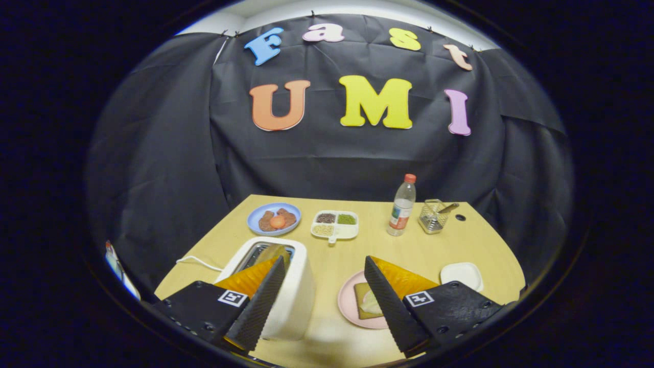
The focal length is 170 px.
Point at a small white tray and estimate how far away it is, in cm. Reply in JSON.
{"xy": [344, 231], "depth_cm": 51.1}
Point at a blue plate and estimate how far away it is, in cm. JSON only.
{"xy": [271, 207], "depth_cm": 63.6}
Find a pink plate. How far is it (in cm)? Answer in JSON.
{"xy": [348, 307], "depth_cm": 25.1}
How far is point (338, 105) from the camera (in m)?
0.693
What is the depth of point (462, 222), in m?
0.523
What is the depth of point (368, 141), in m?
0.760
